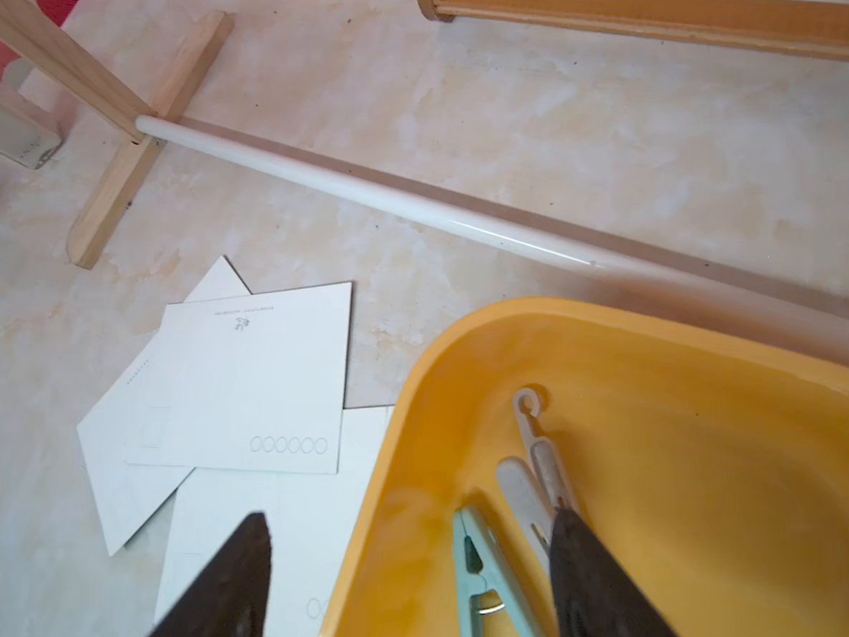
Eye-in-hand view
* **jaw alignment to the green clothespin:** Right 29 millimeters and down 98 millimeters.
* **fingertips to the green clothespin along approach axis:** 61 millimeters.
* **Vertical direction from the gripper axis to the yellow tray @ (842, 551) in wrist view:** Down.
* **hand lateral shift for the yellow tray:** Right 143 millimeters.
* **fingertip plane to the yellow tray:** 41 millimeters.
